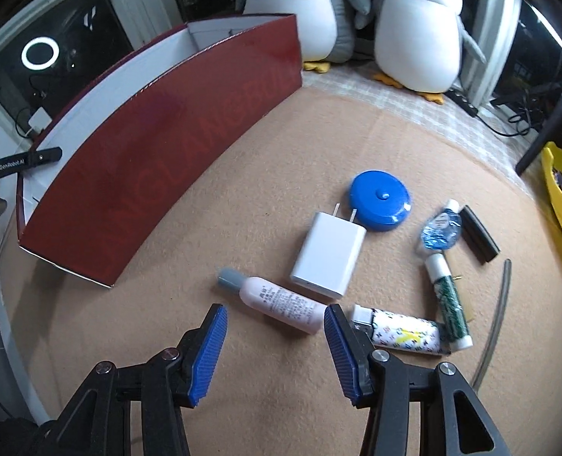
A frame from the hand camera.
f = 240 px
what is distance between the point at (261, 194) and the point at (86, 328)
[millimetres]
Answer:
About 212 mm.
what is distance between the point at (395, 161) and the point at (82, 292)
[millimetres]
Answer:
About 334 mm.
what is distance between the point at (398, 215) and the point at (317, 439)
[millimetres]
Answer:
About 169 mm.
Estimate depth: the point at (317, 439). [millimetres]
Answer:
About 107 mm.
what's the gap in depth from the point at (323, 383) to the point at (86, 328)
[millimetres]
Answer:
About 26 mm.
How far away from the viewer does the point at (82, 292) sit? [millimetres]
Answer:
About 168 mm.
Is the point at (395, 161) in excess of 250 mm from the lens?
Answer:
No.
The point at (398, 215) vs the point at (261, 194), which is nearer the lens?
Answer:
The point at (398, 215).
